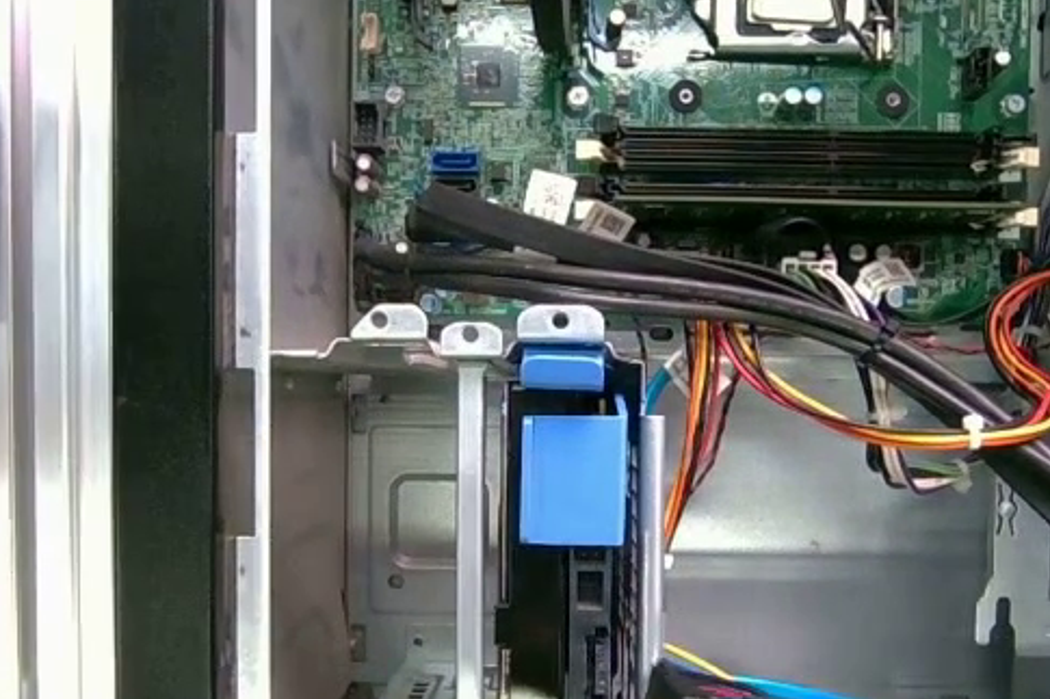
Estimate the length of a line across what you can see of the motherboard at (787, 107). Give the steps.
Real span ~ 23.9 cm
Edges: (356, 107), (1029, 107)
Span in the image = 1029 - 356 = 673 px
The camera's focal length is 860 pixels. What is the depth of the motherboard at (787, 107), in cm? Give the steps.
Depth = focal length * real span / span in the image = 860 * 23.9 / 673 = 30.5 cm
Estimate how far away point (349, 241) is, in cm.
31.1
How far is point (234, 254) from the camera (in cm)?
16.0
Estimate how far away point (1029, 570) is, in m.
0.269
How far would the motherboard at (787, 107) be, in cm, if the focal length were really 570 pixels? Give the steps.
Depth = focal length * real span / span in the image = 570 * 23.9 / 673 = 20.2 cm
